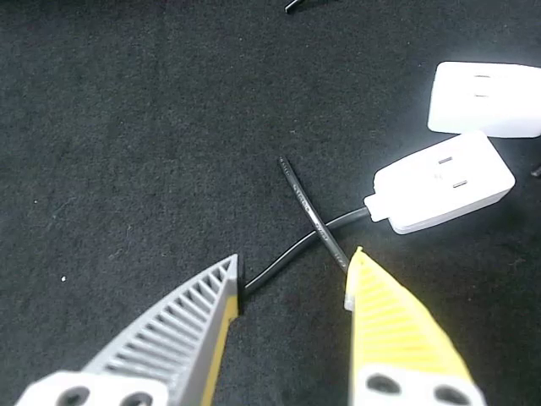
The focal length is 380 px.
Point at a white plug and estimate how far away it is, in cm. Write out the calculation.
Pixel: (457, 177)
Edge pixels: (370, 211), (501, 159)
Apparent size = sqrt((501 - 370)**2 + (211 - 159)**2) = 141 px
Actual size ~ 5.6 cm
Depth = focal length * actual size / apparent size = 380 * 5.6 / 141 = 15.1 cm
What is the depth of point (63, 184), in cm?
21.1
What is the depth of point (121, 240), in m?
0.193
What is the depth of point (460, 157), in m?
0.161
